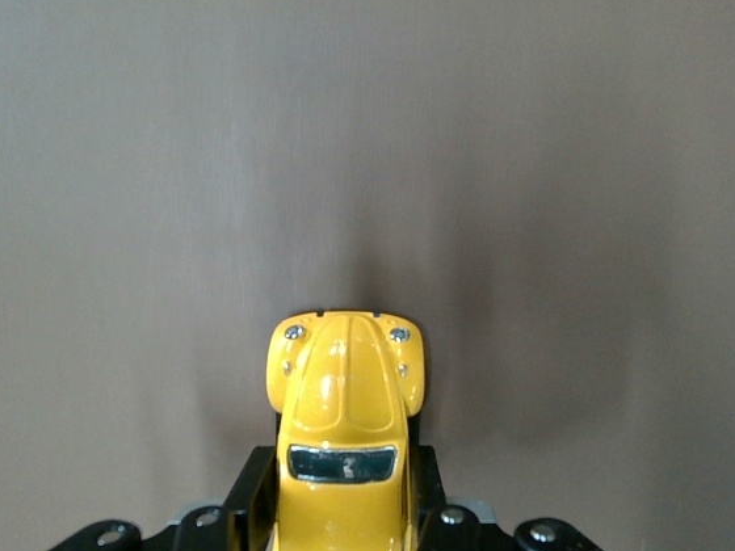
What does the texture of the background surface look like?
Fine brushed grain with a soft sheen
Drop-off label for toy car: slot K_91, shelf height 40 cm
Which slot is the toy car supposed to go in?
The toy car should go in slot K_91.
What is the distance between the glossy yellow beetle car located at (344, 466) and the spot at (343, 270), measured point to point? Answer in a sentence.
The actual distance between the glossy yellow beetle car located at (344, 466) and the spot at (343, 270) is close to 0.059 metres.
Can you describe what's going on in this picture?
A shiny yellow toy car is held between the black jaws of a gripper at the bottom of the view. Behind it is a plain grey surface with a brushed look and some soft, dark blurry patches.
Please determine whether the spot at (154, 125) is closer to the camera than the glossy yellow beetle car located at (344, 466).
No.
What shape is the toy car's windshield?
A wide rectangle with rounded corners
